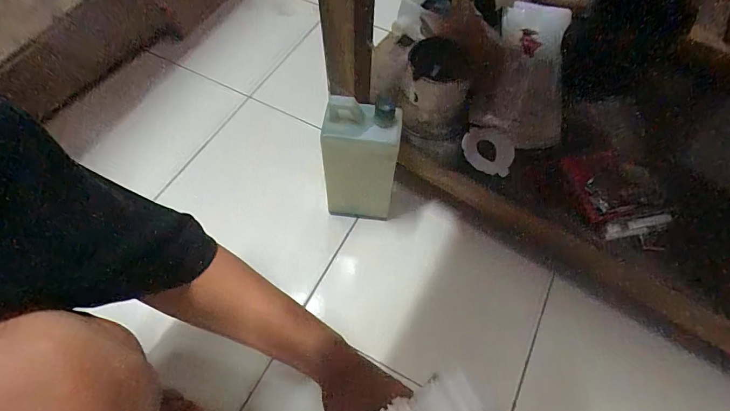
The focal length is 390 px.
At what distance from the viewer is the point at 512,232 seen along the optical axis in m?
0.566

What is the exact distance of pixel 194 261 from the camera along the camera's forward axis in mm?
359

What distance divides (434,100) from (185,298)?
0.348m

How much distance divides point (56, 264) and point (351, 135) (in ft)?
0.999

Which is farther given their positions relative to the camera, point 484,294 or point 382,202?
point 484,294

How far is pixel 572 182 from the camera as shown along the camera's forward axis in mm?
490

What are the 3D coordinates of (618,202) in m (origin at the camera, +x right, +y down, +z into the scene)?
(0.310, -0.004, 0.481)

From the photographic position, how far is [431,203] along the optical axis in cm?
59.5

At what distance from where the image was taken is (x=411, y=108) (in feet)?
1.649

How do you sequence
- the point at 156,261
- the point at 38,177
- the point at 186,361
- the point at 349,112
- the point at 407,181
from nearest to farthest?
the point at 38,177, the point at 156,261, the point at 349,112, the point at 186,361, the point at 407,181

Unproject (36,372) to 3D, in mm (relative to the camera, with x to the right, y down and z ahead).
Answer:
(-145, 74, 174)

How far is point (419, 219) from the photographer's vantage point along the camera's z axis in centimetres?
61.8

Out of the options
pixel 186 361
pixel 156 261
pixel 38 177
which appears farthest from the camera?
pixel 186 361

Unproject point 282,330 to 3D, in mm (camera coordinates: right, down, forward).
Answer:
(-74, 111, 349)

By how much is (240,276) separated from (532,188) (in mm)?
380

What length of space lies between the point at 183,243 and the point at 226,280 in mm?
53

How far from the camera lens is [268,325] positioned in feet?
1.149

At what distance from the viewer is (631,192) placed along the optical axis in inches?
18.35

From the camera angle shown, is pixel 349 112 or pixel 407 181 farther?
pixel 407 181

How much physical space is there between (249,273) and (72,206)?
15.4 cm

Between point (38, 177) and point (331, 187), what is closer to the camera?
point (38, 177)

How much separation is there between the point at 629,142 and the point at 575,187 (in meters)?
0.079

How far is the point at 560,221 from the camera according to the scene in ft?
1.722
